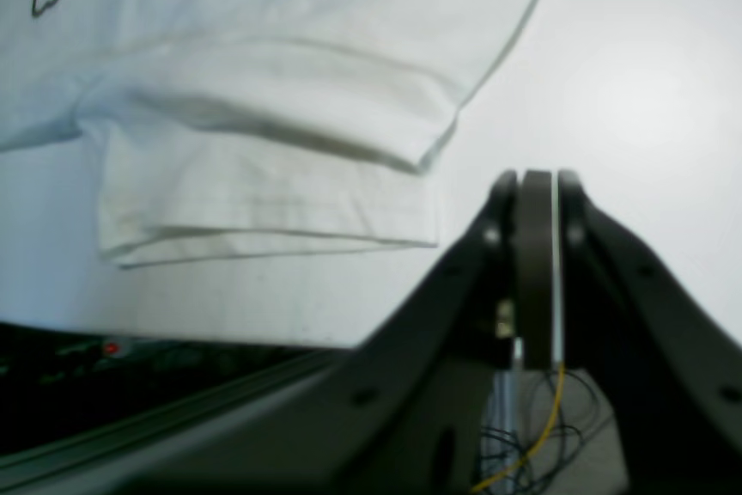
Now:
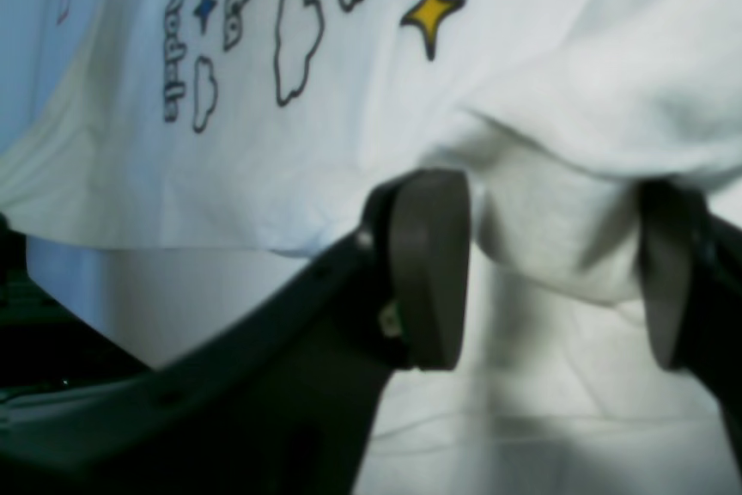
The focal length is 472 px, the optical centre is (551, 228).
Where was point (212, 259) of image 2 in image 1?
out of view
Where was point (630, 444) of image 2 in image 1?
[338, 221]
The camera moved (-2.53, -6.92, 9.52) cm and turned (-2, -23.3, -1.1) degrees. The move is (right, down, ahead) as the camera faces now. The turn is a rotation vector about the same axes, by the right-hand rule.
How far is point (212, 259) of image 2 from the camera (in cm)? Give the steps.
Match in image 1: out of view, so can't triangulate
Depth by eye ≈ 27.6 cm
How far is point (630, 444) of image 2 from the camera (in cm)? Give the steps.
Match in image 1: (338, 221)
Lens distortion: small
With the camera's turn undone = (338, 221) rotated by (2, 23.3, 1.1) degrees = (543, 204)
Parallax in y = 204 - 444 = -240 px
Pixels from centre = 204 - 228 = -24 px
Depth = (focal length * move down - pixels from centre * move ahead) / parallax = (472 * (-6.92) - (-24) * 9.52) / (-240) = (-3266.24 - (-228.48)) / (-240) = -3037.76 / (-240) = 12.7 cm
